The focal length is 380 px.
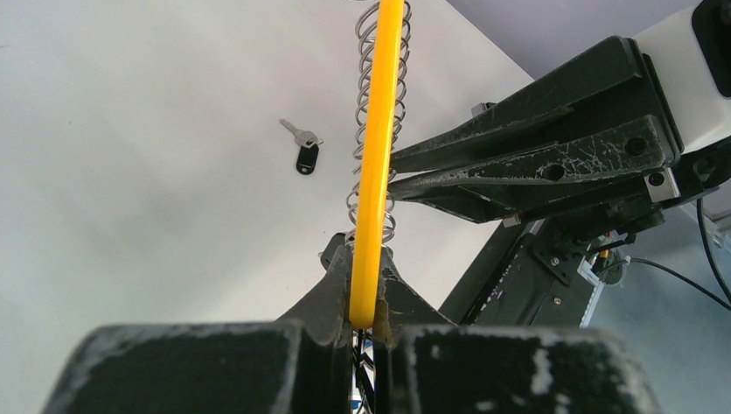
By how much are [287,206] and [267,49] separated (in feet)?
0.785

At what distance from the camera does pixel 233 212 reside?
398 millimetres

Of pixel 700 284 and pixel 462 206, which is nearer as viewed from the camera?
pixel 462 206

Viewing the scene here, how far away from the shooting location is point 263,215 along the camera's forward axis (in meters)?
0.408

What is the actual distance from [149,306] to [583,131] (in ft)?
1.165

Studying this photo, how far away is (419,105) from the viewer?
57.1 cm

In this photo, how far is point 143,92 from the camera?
1.398 ft

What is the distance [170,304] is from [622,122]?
0.360m

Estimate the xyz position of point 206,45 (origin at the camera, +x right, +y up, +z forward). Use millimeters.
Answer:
(-204, 206, 486)

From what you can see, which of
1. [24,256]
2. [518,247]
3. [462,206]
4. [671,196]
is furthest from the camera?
[518,247]

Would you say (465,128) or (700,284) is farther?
(700,284)

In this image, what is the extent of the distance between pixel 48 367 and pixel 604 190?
404 mm

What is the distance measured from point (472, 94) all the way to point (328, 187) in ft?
1.080

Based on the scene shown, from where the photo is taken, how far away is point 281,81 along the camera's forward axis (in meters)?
0.500

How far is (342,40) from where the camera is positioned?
0.578m

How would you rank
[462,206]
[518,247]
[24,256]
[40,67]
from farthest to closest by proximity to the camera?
[518,247]
[40,67]
[24,256]
[462,206]

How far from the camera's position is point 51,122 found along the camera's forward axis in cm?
37.6

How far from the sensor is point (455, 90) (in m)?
0.619

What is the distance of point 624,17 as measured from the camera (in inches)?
24.27

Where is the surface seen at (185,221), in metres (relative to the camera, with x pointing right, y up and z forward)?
(-0.180, -0.014, 0.378)

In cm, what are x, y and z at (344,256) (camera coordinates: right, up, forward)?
(-0.7, -1.7, 12.9)

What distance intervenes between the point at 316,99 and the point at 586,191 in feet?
1.280

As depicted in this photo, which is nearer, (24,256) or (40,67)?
(24,256)
